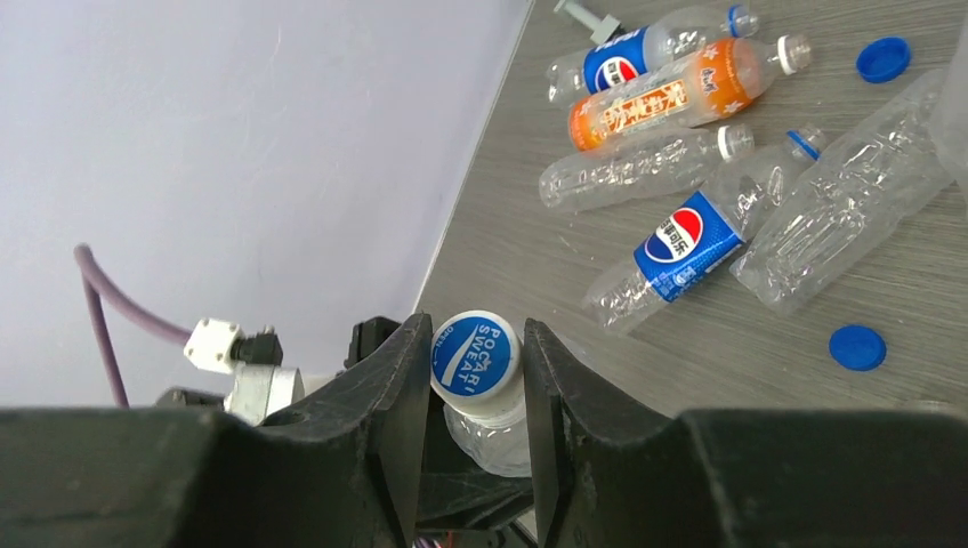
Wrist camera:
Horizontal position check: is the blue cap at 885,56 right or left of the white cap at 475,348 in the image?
right
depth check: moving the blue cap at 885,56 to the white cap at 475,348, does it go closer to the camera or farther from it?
closer
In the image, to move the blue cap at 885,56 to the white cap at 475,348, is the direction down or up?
down
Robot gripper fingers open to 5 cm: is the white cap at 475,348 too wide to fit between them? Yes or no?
no
